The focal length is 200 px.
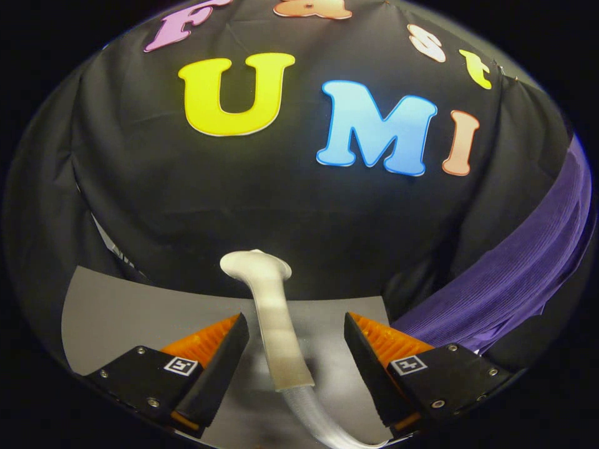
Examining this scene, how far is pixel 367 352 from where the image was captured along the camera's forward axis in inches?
3.39

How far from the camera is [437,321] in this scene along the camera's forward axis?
0.644 ft

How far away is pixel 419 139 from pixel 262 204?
56.8 centimetres

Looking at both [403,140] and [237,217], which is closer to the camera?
[403,140]

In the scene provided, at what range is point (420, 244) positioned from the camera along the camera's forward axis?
83.2cm

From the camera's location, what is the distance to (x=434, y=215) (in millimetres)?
711

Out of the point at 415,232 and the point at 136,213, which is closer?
the point at 136,213

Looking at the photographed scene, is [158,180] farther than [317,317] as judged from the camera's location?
Yes

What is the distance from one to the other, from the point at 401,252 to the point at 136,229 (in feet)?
3.611

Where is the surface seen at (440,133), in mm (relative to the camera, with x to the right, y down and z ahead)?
(462, -349, 484)

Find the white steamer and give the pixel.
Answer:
(272, 312)

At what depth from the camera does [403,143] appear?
525 millimetres

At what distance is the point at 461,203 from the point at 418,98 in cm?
53.3

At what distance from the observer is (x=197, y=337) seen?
97 mm

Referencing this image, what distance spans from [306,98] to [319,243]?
0.582 metres

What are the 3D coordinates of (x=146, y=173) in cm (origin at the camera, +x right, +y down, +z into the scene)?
(-44.8, -18.1, 46.3)

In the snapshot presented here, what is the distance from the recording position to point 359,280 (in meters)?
0.991

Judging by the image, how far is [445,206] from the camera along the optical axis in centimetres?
68.0
